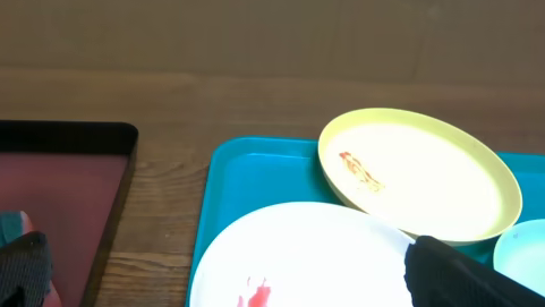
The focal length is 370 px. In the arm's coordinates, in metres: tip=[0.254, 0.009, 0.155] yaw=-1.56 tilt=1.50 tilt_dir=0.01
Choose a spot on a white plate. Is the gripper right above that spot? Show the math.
White plate: pixel (308, 256)
Going straight down, the gripper lands: below the image
Offset right in the image ≈ 0.070 m
Offset up in the image ≈ 0.132 m
Image right, in the arm's axes = (cos(yaw), sin(yaw)) = (cos(-1.56), sin(-1.56)) = (0.011, -1.000)
Image up, in the arm's axes = (-sin(yaw), cos(yaw)) = (1.000, 0.011)
Move = offset right * image right + offset up * image up = 0.070 * (0.011, -1.000) + 0.132 * (1.000, 0.011) = (0.133, -0.069) m
Target = tip + move = (0.254, 0.009) + (0.133, -0.069) = (0.387, -0.060) m
Length of the move = sqrt(0.133^2 + (-0.069)^2) = 0.150 m
Lined up (within 0.02 m)? 0.150 >= 0.02, so no
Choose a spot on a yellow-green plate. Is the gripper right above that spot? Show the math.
Yellow-green plate: pixel (411, 171)
Going straight down, the gripper lands: below the image
Offset right in the image ≈ 0.200 m
Offset up in the image ≈ 0.245 m
Image right, in the arm's axes = (cos(yaw), sin(yaw)) = (cos(-1.56), sin(-1.56)) = (0.011, -1.000)
Image up, in the arm's axes = (-sin(yaw), cos(yaw)) = (1.000, 0.011)
Move = offset right * image right + offset up * image up = 0.200 * (0.011, -1.000) + 0.245 * (1.000, 0.011) = (0.247, -0.197) m
Target = tip + move = (0.254, 0.009) + (0.247, -0.197) = (0.501, -0.188) m
Length of the move = sqrt(0.247^2 + (-0.197)^2) = 0.316 m
Lined up (within 0.02 m)? 0.316 >= 0.02, so no
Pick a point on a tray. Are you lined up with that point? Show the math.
Tray: pixel (265, 170)
Going straight down, the gripper lands: below the image
Offset right in the image ≈ 0.046 m
Offset up in the image ≈ 0.250 m
Image right, in the arm's axes = (cos(yaw), sin(yaw)) = (cos(-1.56), sin(-1.56)) = (0.011, -1.000)
Image up, in the arm's axes = (-sin(yaw), cos(yaw)) = (1.000, 0.011)
Move = offset right * image right + offset up * image up = 0.046 * (0.011, -1.000) + 0.250 * (1.000, 0.011) = (0.251, -0.043) m
Target = tip + move = (0.254, 0.009) + (0.251, -0.043) = (0.505, -0.034) m
Length of the move = sqrt(0.251^2 + (-0.043)^2) = 0.255 m
Lined up (within 0.02 m)? 0.255 >= 0.02, so no
